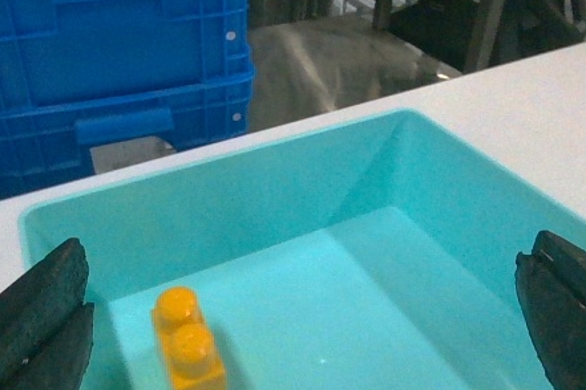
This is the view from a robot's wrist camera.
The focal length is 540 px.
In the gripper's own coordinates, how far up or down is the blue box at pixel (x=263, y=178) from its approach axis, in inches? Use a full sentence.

In gripper coordinates, the vertical correction needed to align with the blue box at pixel (x=263, y=178) is 7.1 inches down.

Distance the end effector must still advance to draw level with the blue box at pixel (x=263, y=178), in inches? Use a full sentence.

Counting only the direction the gripper points, the blue box at pixel (x=263, y=178) is ahead of the jaw tips by 10.4 inches.

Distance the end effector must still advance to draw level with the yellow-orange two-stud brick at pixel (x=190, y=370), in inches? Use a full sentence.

Counting only the direction the gripper points, the yellow-orange two-stud brick at pixel (x=190, y=370) is ahead of the jaw tips by 4.4 inches.

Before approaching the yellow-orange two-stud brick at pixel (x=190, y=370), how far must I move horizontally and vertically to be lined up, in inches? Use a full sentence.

Aiming the tool tip at the yellow-orange two-stud brick at pixel (x=190, y=370) without moving forward requires 1.9 inches left and 8.0 inches down.

